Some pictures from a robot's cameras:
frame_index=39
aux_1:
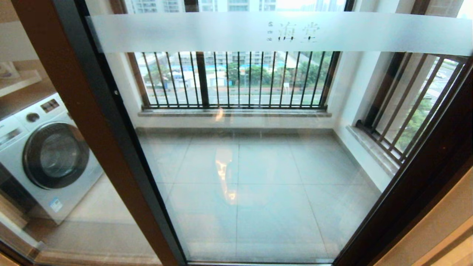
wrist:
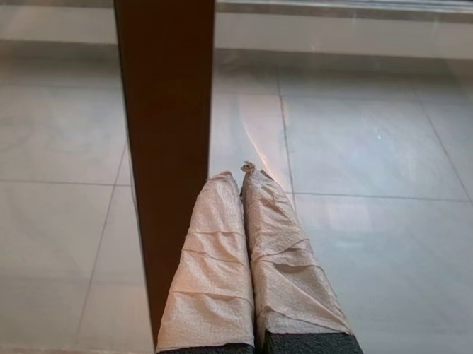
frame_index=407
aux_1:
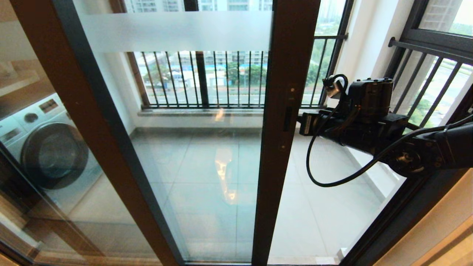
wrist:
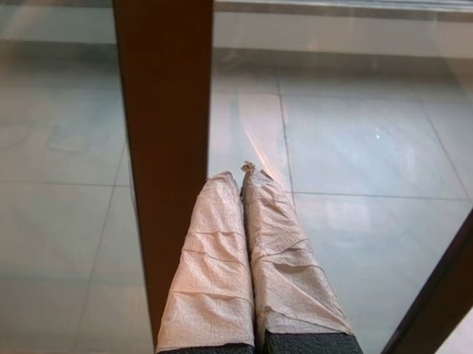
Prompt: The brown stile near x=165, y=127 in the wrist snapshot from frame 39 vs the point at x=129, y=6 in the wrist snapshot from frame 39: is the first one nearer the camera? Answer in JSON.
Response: {"answer": false}

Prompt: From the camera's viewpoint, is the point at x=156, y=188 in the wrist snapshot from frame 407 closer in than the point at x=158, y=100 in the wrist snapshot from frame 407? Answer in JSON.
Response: {"answer": false}

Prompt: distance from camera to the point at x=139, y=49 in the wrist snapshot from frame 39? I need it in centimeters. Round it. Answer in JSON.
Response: {"answer_cm": 38}

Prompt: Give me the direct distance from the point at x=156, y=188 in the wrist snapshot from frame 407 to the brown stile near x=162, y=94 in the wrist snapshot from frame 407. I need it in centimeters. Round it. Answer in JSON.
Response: {"answer_cm": 12}

